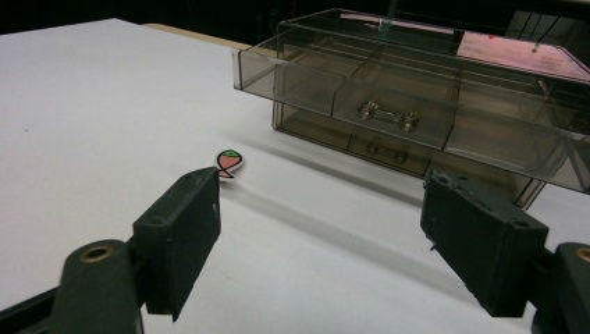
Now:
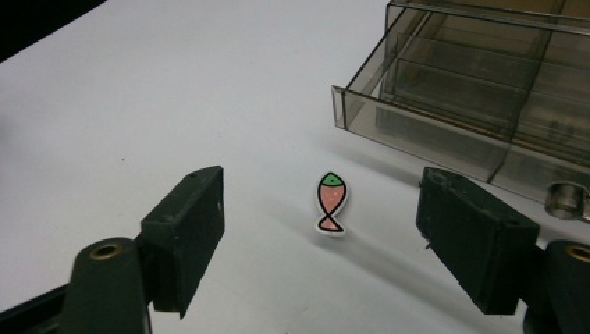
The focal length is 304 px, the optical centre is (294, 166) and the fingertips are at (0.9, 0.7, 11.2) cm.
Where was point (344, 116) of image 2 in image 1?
[240, 75]
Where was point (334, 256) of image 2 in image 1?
[229, 201]
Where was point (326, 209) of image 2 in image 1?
[222, 168]
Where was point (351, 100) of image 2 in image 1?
[247, 58]
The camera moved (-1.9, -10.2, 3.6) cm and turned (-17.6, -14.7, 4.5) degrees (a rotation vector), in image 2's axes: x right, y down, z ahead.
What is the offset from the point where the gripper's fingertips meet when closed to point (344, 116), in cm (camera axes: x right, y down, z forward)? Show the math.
Same point in image 1: (240, 75)
Lens distortion: small
With the camera's turn undone = (240, 75) rotated by (17.6, 14.7, -4.5) degrees = (305, -36)
Shift in y = -36 - 116 = -152 px
Pixels from centre = -36 - 166 = -202 px
Depth = (focal length × move down - pixels from centre × move ahead) / shift = (304 × (-10.2) - (-202) × 3.6) / (-152) = (-3100.8 - (-727.2)) / (-152) = -2373.6 / (-152) = 15.6 cm
Right of the camera = (x - centre x) × depth / focal length = (344 - 294) × 15.6 / 304 = 2.6 cm
Down from the camera = (y - centre y) × depth / focal length = (116 - 166) × 15.6 / 304 = -2.6 cm
From the fingertips = (right, down, depth) - fingertips = (2.6, -2.6, 15.6) - (0.9, 0.7, 11.2) = (1.7, -3.3, 4.4) cm
Between the fingers? no
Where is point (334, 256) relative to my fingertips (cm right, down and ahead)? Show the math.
Same point in image 1: (229, 201)
Lens distortion: small
With the camera's turn undone = (229, 201) rotated by (17.6, 14.7, -4.5) degrees = (307, 108)
Shift in y = 108 - 256 = -148 px
Pixels from centre = 108 - 166 = -58 px
Depth = (focal length × move down - pixels from centre × move ahead) / shift = (304 × (-10.2) - (-58) × 3.6) / (-148) = (-3100.8 - (-208.8)) / (-148) = -2892 / (-148) = 19.5 cm
Right of the camera = (x - centre x) × depth / focal length = (334 - 294) × 19.5 / 304 = 2.6 cm
Down from the camera = (y - centre y) × depth / focal length = (256 - 166) × 19.5 / 304 = 5.8 cm
From the fingertips = (right, down, depth) - fingertips = (2.6, 5.8, 19.5) - (0.9, 0.7, 11.2) = (1.7, 5.1, 8.3) cm
Between the fingers? no
